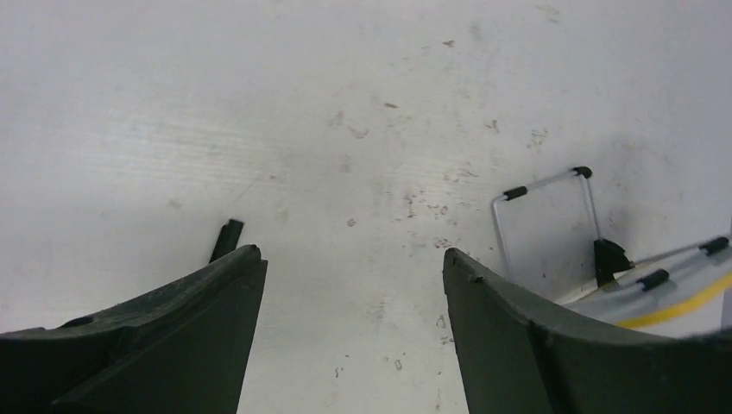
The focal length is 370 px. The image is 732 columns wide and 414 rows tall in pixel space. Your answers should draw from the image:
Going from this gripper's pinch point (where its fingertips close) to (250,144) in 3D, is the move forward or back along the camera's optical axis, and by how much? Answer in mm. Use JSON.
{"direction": "forward", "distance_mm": 131}

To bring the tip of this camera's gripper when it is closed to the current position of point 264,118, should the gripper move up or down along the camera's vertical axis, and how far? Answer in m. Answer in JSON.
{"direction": "up", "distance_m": 0.088}

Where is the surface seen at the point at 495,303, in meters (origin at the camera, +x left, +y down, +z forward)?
(-0.031, 0.022, 0.089)

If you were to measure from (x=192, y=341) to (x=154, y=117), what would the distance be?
0.698 feet

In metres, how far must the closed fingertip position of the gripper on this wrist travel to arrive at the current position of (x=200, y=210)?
0.163

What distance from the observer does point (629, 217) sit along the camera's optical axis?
20.11 inches

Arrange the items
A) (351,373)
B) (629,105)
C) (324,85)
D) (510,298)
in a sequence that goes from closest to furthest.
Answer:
1. (510,298)
2. (324,85)
3. (351,373)
4. (629,105)

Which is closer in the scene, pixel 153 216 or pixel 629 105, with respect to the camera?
pixel 153 216

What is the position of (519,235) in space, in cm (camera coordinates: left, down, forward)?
(-17.3, 2.6, 41.5)

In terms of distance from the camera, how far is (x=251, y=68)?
27.8 cm

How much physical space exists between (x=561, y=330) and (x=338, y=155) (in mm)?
262

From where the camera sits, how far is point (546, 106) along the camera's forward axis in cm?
42.5

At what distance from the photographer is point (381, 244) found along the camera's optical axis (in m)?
0.336

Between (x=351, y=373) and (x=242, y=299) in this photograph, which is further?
(x=351, y=373)

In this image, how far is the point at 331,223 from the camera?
0.313m

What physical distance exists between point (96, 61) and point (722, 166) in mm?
875

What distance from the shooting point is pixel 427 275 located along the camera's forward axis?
361 mm

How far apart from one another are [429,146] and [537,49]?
18.7 centimetres

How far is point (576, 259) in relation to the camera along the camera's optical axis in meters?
0.462

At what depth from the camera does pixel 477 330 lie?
0.102m

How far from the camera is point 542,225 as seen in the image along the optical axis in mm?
432

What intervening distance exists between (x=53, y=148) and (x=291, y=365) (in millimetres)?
223

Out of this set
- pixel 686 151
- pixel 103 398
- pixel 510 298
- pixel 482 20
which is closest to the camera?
pixel 103 398

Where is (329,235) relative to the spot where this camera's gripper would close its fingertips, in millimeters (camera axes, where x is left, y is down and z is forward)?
(24, 3, 163)

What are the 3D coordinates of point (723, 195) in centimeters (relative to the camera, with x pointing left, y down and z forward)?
(-62.3, -2.9, 63.9)

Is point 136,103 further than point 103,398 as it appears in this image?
Yes

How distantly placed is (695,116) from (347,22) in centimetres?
59.8
